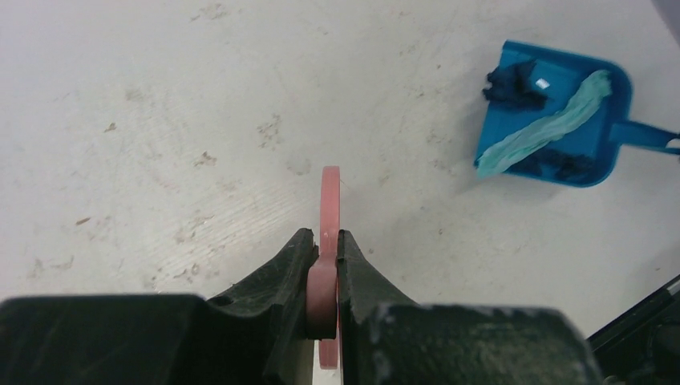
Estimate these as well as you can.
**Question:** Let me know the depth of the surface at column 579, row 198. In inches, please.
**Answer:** Somewhere near 15.4 in.

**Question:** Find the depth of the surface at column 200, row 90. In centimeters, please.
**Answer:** Around 35.1 cm.

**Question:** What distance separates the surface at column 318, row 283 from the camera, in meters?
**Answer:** Somewhere near 0.099 m.

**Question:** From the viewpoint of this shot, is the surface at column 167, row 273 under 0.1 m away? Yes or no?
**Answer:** no

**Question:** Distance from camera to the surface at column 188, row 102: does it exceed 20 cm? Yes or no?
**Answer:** yes

